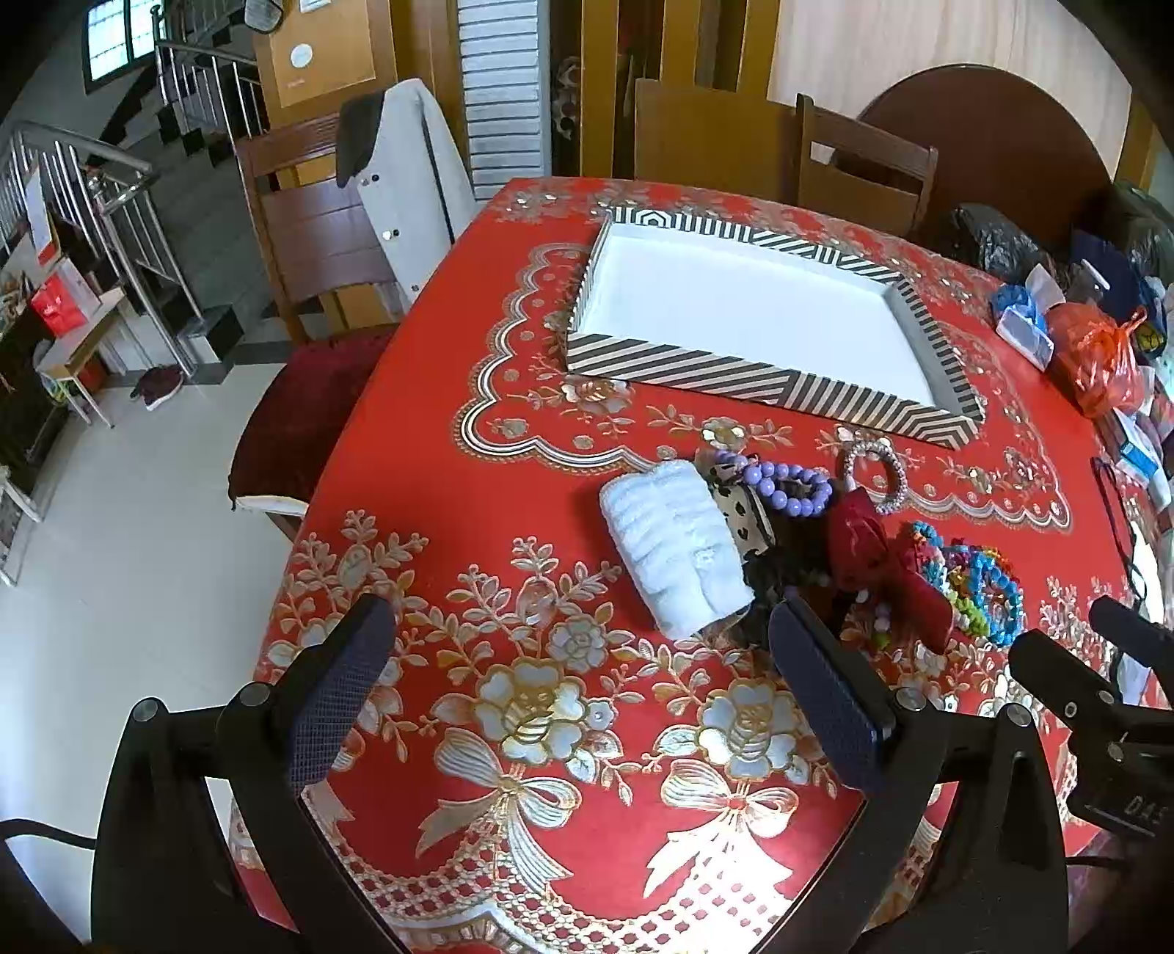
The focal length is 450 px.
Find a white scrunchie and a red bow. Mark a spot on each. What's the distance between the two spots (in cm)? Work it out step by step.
White scrunchie: pixel (679, 547), depth ≈ 18.5 cm
Red bow: pixel (881, 558), depth ≈ 18.8 cm
Gap in the image plane ≈ 10.9 cm
Depth gap = 18.8 - 18.5 = 0.3 cm
Straight-line distance = sqrt(gap in the image plane^2 + depth gap^2) = sqrt(10.9^2 + 0.3^2) = 10.9 cm
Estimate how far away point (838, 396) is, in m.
0.26
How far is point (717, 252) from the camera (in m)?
0.41
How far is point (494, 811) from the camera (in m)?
0.16
